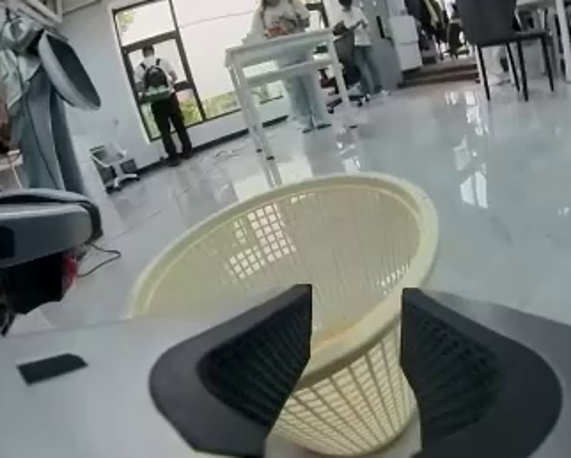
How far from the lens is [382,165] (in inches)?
39.77

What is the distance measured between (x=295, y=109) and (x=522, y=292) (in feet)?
8.055

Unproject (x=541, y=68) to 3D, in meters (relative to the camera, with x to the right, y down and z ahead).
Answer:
(2.613, -1.559, 1.600)

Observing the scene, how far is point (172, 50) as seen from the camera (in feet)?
11.905

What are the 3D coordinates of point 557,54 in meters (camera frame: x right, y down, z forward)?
(2.674, -1.633, 1.386)

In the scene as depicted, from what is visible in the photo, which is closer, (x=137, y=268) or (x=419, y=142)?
(x=137, y=268)

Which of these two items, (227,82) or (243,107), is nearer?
(243,107)

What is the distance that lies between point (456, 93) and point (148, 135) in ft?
14.007

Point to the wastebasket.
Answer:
(309, 247)

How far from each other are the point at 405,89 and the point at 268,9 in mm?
2584

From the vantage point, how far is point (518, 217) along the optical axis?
1.448 feet

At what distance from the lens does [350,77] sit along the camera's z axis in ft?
10.298

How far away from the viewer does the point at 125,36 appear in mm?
3346

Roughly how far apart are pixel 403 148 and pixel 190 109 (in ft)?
12.840

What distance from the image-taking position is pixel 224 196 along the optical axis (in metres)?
1.431

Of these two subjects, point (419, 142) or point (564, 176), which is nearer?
point (564, 176)

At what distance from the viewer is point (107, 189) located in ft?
10.800

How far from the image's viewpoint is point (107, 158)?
3.229 metres
